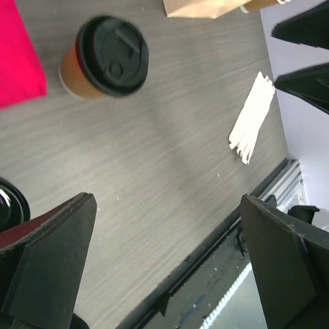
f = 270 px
The forward offset of the takeout coffee near [105, 56] from the gripper's fingertips along the gripper's axis is 18.4 cm.
The sideways correction needed to align the end effector with the takeout coffee near [105, 56] is 6.5 cm left.
